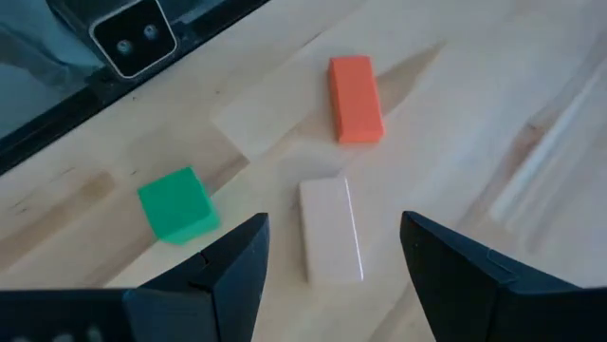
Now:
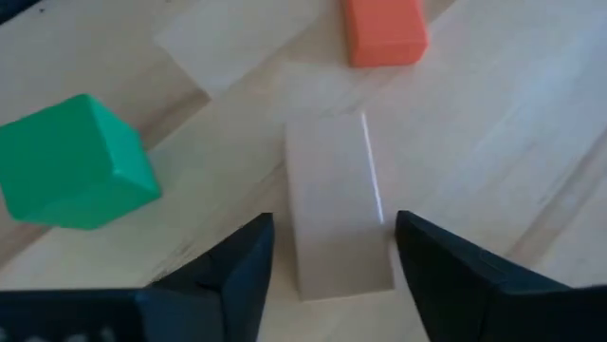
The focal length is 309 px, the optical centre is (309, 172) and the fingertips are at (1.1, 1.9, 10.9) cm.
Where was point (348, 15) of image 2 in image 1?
[336, 110]
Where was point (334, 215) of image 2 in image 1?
[330, 242]
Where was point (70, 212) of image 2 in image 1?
[181, 234]
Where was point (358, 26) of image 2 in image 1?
[342, 121]
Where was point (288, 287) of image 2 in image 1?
[299, 281]
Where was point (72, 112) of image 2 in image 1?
[183, 177]
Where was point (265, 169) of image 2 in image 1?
[284, 209]
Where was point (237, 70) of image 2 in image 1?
[266, 142]
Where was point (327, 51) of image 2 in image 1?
[322, 131]
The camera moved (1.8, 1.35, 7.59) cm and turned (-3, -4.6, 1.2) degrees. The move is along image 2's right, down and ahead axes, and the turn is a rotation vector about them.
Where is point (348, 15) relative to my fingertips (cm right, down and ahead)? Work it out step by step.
In image 1: (336, 110)
Lens distortion: small
Without the rotation = (336, 110) rotated by (3, 4.6, -1.2) degrees = (360, 91)
Parallax in y = 91 - 15 = 76 px
Pixels from centre = 91 - 172 = -81 px
Depth = (focal length × move down - pixels from centre × move ahead) / parallax = (309 × 1.35 - (-81) × 7.59) / 76 = (417.15 - (-614.79)) / 76 = 1031.94 / 76 = 13.6 cm
Right of the camera = (x - centre x) × depth / focal length = (348 - 309) × 13.6 / 309 = 1.7 cm
Down from the camera = (y - centre y) × depth / focal length = (15 - 172) × 13.6 / 309 = -6.9 cm
From the fingertips = (right, down, depth) - fingertips = (1.7, -6.9, 13.6) - (1.1, 1.9, 10.9) = (0.6, -8.8, 2.7) cm
Between the fingers? no
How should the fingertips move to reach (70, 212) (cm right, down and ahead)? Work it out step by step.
In image 1: (181, 234)
Lens distortion: small
Without the rotation = (181, 234) rotated by (3, 4.6, -1.2) degrees = (211, 218)
Parallax in x = 211 - 70 = 141 px
Pixels from centre = 211 - 309 = -98 px
Depth = (focal length × move right - pixels from centre × move ahead) / parallax = (309 × 1.8 - (-98) × 7.59) / 141 = (556.2 - (-743.82)) / 141 = 1300.02 / 141 = 9.2 cm
Right of the camera = (x - centre x) × depth / focal length = (70 - 309) × 9.2 / 309 = -7.1 cm
Down from the camera = (y - centre y) × depth / focal length = (212 - 172) × 9.2 / 309 = 1.2 cm
From the fingertips = (right, down, depth) - fingertips = (-7.1, 1.2, 9.2) - (1.1, 1.9, 10.9) = (-8.2, -0.7, -1.7) cm
Between the fingers? no
